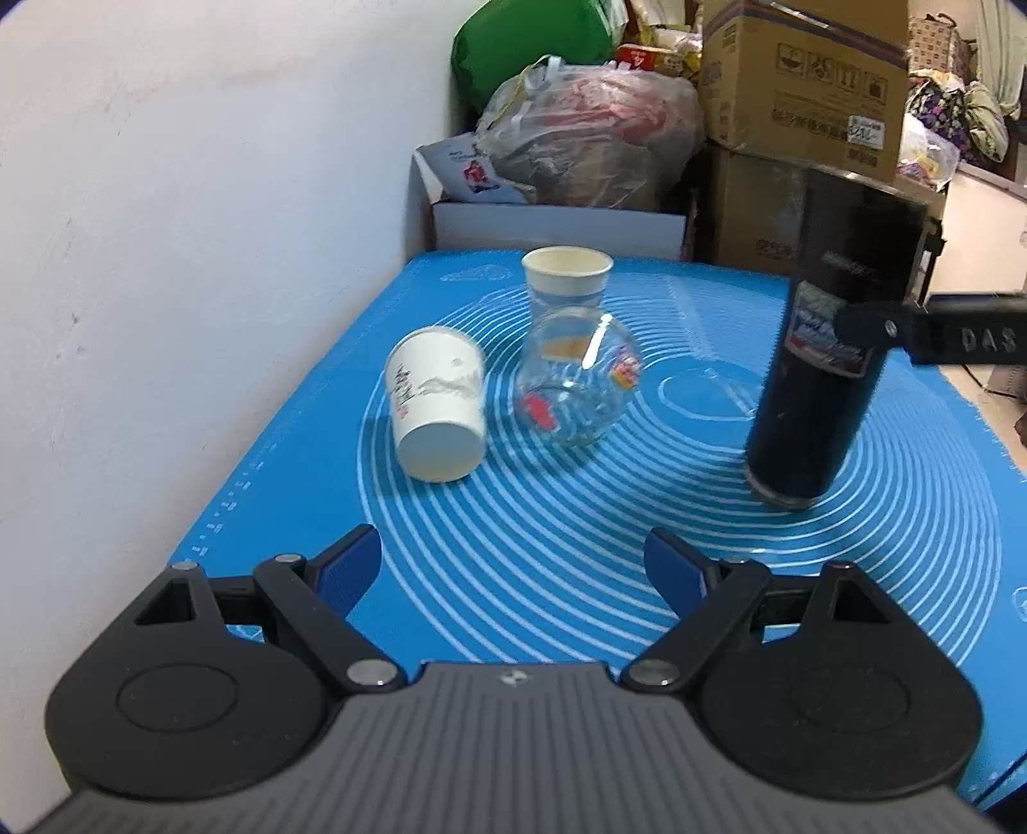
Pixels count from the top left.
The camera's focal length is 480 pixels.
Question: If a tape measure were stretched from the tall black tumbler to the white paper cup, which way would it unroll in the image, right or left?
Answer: left

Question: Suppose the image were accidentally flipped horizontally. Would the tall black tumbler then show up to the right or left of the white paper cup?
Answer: left

